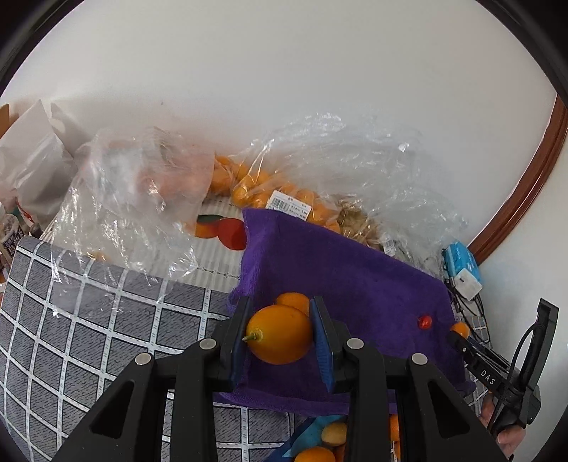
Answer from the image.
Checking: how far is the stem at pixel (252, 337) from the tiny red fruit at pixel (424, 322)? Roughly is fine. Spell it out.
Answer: Twenty-eight centimetres.
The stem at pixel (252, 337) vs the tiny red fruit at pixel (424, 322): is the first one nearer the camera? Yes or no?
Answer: Yes.
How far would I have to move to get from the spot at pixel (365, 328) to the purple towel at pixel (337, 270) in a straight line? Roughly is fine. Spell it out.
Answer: Eight centimetres.
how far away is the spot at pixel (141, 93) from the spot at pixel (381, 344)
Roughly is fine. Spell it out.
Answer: Fifty-one centimetres.
